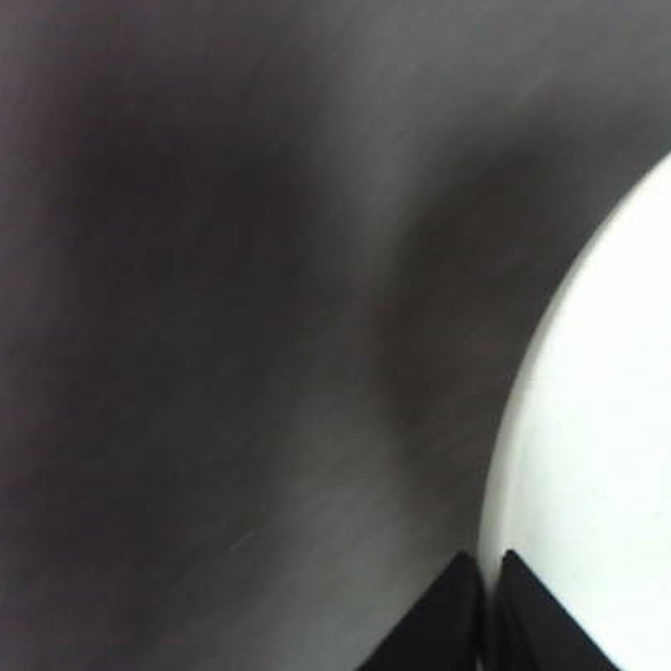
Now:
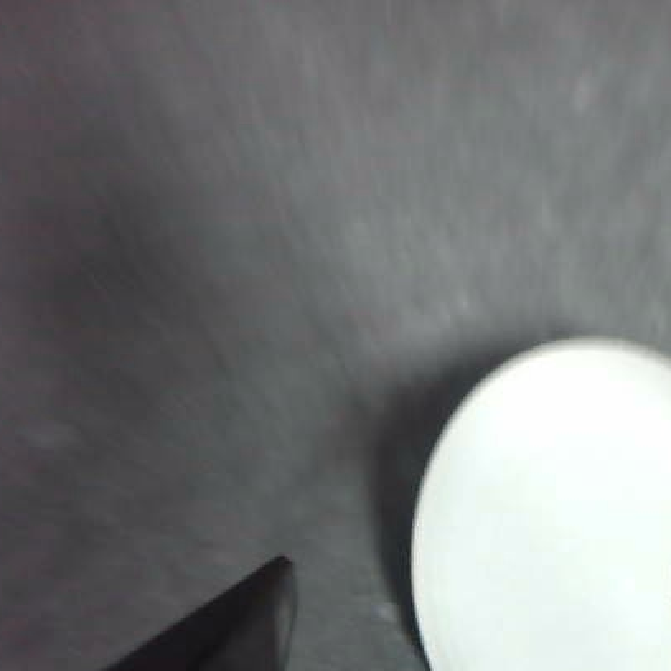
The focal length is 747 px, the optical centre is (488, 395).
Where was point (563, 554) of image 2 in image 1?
out of view
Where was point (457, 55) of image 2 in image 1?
out of view
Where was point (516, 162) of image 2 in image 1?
out of view
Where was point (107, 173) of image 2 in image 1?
out of view
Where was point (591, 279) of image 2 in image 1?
out of view
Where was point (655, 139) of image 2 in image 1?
out of view
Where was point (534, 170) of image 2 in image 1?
out of view
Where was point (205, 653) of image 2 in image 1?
on the gripper
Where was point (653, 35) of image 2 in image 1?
out of view
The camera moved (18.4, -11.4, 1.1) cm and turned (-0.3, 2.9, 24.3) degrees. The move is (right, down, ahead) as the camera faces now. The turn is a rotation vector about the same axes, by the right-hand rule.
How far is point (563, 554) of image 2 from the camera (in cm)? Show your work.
Match in image 1: out of view, so can't triangulate
Depth ≈ 33.6 cm
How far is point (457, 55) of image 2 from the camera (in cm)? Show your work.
Match in image 1: out of view, so can't triangulate
Depth ≈ 40.6 cm
